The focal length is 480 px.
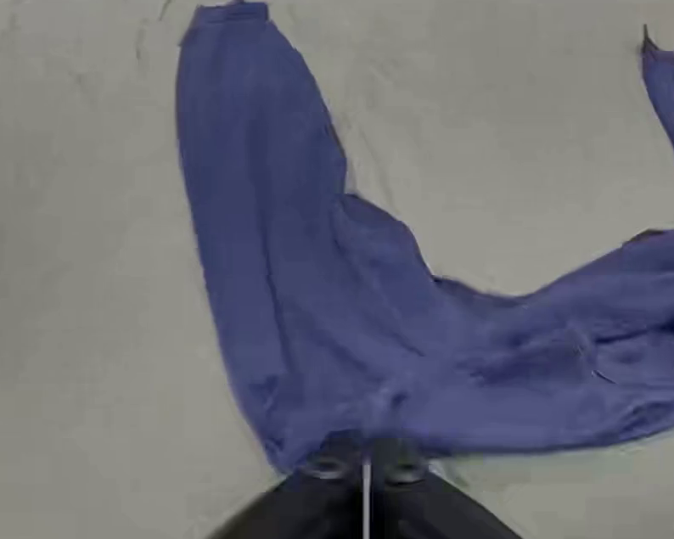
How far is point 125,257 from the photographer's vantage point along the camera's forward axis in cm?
29.5

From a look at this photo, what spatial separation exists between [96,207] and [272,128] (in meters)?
0.145

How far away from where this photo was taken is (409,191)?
342 millimetres

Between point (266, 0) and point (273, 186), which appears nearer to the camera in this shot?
point (273, 186)

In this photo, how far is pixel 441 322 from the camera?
27.3 cm

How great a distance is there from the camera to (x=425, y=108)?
0.399m

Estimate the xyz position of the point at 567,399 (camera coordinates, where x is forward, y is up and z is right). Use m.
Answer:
(0.248, -0.076, 0.129)

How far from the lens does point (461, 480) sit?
228 millimetres

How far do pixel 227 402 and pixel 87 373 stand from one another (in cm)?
8.5

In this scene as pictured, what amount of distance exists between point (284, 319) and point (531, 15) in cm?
53.2

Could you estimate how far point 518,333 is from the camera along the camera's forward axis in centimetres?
26.7

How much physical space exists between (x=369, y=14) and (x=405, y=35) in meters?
0.054

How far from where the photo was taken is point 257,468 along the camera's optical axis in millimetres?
234

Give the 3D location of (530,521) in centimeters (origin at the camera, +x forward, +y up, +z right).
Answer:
(21.9, -13.4, 9.7)

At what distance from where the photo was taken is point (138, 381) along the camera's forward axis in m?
0.253

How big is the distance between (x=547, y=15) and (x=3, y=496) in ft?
2.433

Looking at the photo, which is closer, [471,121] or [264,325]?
[264,325]

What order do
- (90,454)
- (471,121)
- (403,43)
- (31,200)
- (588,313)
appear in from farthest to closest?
(403,43)
(471,121)
(31,200)
(588,313)
(90,454)

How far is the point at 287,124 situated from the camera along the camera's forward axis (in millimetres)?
363

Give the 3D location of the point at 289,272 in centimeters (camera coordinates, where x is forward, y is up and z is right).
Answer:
(29.0, -0.2, -2.9)

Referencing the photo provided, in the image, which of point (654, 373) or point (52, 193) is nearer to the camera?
point (654, 373)

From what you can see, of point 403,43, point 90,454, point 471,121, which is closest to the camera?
point 90,454

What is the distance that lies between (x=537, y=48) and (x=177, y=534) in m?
0.568
